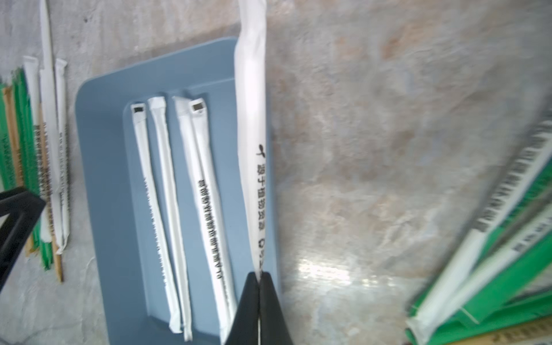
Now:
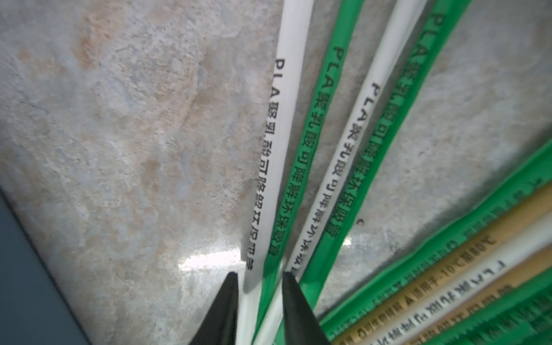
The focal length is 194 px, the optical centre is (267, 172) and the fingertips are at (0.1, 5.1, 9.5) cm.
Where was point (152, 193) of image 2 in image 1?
[396, 156]
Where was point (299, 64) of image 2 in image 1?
out of view
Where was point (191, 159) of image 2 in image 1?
[445, 139]
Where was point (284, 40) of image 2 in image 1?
out of view
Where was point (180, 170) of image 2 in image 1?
[431, 145]
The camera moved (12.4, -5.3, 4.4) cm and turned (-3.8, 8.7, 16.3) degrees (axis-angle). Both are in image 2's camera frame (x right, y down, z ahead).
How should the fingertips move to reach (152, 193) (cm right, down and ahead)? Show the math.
Same point in image 1: (396, 156)
Lens distortion: small
Without the rotation = (396, 156) rotated by (3.8, -8.7, -16.3) degrees = (348, 116)
Shift in x = 348 - 152 = 196 px
Pixels from centre = 348 - 267 = 81 px
Depth = (focal length · move right - pixels from centre · move ahead) / shift = (194 · 12.4 - 81 · 4.4) / 196 = (2405.6 - 356.4) / 196 = 2049.2 / 196 = 10.5 cm
Right of the camera = (x - centre x) · depth / focal length = (152 - 267) · 10.5 / 194 = -6.2 cm
Down from the camera = (y - centre y) · depth / focal length = (193 - 172) · 10.5 / 194 = 1.1 cm
From the fingertips = (right, down, depth) - fingertips = (-6.2, 1.1, 10.5) - (0.1, 5.1, 9.5) = (-6.3, -4.0, 1.0) cm
Between the fingers? no
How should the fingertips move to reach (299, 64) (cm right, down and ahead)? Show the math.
Same point in image 1: out of view, so can't triangulate
Depth ≈ 7.7 cm
Right of the camera ≈ 1.3 cm
Down from the camera ≈ -4.0 cm
From the fingertips = (right, down, depth) - fingertips = (1.3, -4.0, 7.7) - (0.1, 5.1, 9.5) = (1.2, -9.1, -1.8) cm
Between the fingers? no
